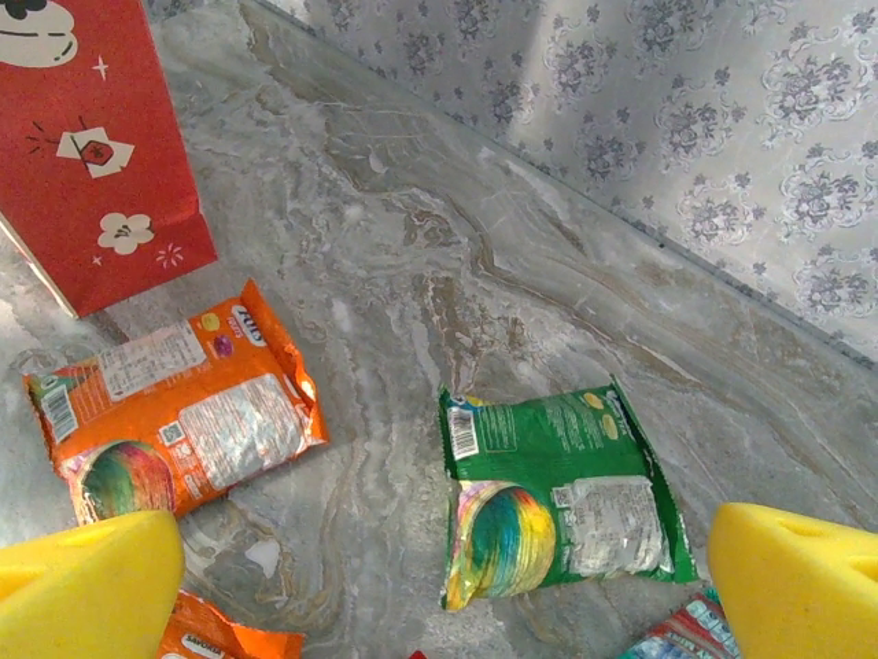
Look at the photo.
<question>Starting from the middle of the photo, should the arm slide right or left to avoid the red packet at pixel (99,195)?</question>
<answer>Right.</answer>
<question>Mirror the photo across its vertical centre line. From the red packet at pixel (99,195), which way is the green packet at pixel (563,500) now, left or right?</question>
<answer>Left.</answer>
